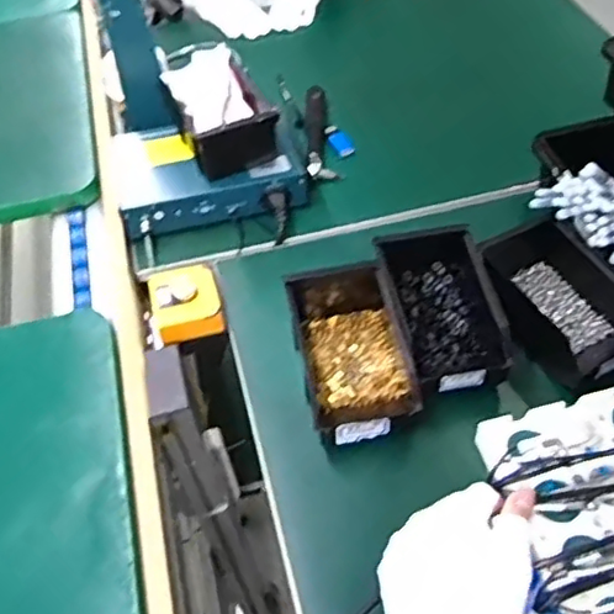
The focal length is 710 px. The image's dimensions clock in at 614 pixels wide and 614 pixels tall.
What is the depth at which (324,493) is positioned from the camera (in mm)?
675

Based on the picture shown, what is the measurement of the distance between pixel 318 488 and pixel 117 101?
65.4 centimetres

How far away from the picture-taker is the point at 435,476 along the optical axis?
0.690 metres

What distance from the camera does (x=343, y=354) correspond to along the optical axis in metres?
0.752

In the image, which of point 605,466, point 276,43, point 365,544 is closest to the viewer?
point 605,466

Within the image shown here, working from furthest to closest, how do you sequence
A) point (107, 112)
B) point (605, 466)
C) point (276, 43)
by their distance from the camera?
point (276, 43) → point (107, 112) → point (605, 466)

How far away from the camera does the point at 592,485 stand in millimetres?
498

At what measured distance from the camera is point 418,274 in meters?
0.788

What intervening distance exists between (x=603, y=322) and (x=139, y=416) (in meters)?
0.494

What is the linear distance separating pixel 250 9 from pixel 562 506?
103.3 centimetres

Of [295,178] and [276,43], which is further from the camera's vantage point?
[276,43]

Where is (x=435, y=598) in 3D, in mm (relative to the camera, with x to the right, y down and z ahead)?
(78, 177, 428)

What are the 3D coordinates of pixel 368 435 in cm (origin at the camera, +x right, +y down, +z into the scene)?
(5.8, 12.2, 66.7)

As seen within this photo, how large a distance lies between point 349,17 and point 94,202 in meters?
0.603

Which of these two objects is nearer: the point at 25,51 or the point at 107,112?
the point at 107,112

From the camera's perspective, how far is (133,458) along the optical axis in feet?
2.164

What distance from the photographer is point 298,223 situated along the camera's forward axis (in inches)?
35.60

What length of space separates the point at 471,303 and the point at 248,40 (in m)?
0.680

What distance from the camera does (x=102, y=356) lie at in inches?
29.25

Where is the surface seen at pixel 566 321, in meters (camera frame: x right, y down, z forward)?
(0.283, 0.015, 0.770)

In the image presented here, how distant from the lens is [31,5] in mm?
1268

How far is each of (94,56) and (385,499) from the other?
84.4 centimetres

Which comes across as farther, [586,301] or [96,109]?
[96,109]
